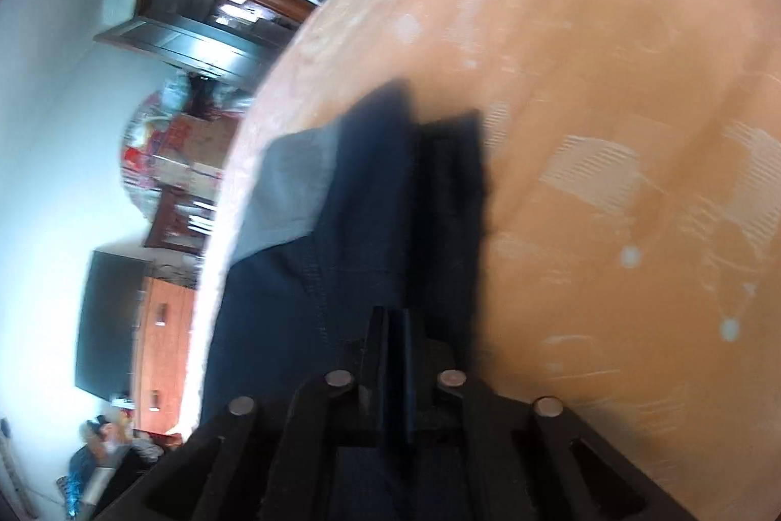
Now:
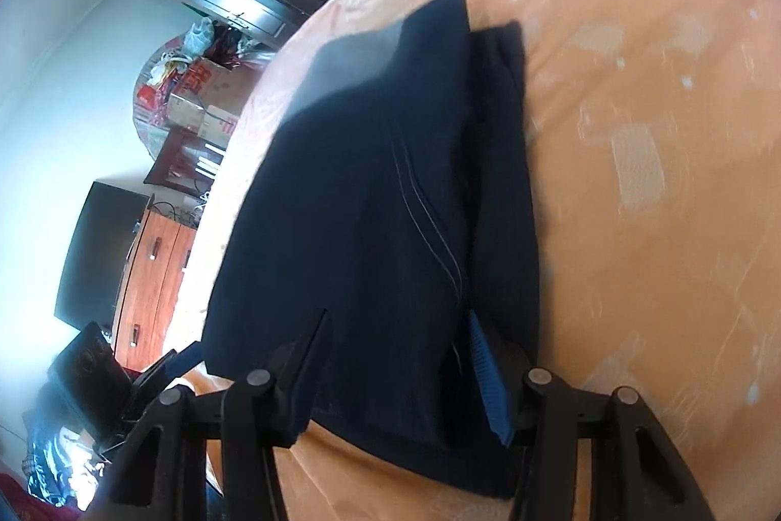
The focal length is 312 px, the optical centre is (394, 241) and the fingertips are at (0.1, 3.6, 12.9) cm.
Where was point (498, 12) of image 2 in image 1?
[451, 90]
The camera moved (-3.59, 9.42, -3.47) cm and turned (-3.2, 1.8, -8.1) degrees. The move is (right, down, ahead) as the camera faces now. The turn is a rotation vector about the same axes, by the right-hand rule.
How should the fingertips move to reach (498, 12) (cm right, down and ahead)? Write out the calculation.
In image 1: (451, 90)
Lens distortion: too large to triangulate
Estimated depth ≈ 18.5 cm
Right of the camera ≈ 8.1 cm
Down from the camera ≈ -17.9 cm
Offset = (right, down, depth) - fingertips = (8.1, -17.9, 18.5) - (0.1, 3.6, 12.9) = (8.0, -21.5, 5.6) cm
Is that point where the fingertips would close? no
